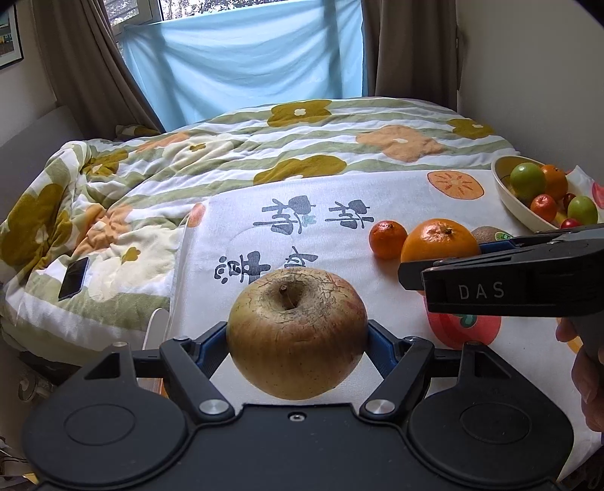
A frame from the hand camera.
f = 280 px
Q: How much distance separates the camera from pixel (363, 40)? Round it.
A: Depth: 46 inches.
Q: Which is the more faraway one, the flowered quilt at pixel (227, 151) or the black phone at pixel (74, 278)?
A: Looks like the flowered quilt.
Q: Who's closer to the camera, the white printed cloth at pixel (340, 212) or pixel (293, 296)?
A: Going with pixel (293, 296).
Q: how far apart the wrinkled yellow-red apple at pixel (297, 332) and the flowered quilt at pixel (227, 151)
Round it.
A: roughly 37 inches
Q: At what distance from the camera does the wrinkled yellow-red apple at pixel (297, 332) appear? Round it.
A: The wrinkled yellow-red apple at pixel (297, 332) sits about 4 inches away.
